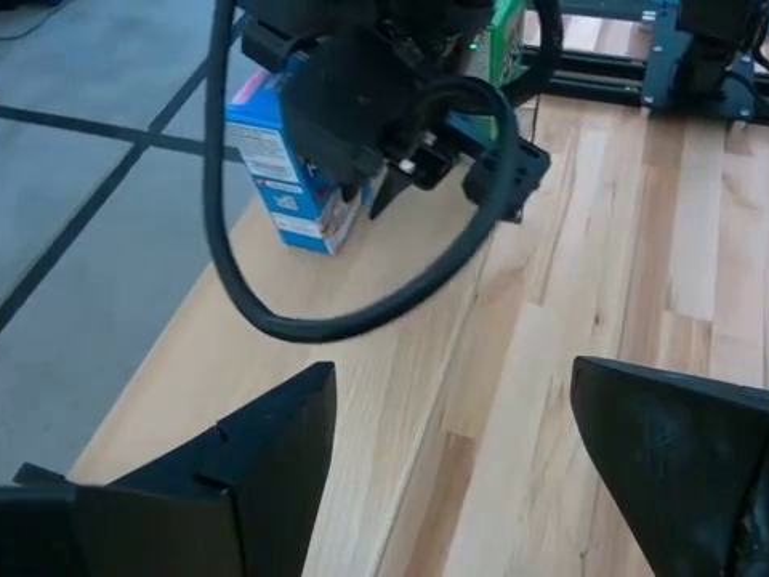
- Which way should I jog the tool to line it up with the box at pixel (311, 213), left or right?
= left
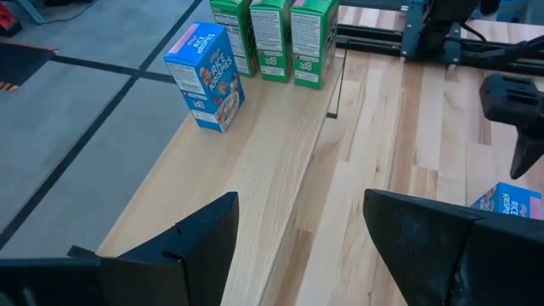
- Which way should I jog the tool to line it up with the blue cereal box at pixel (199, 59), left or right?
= left
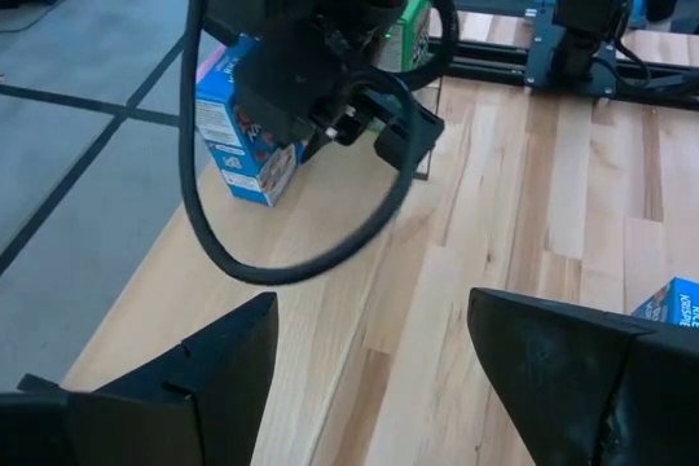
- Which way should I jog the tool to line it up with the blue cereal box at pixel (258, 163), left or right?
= left
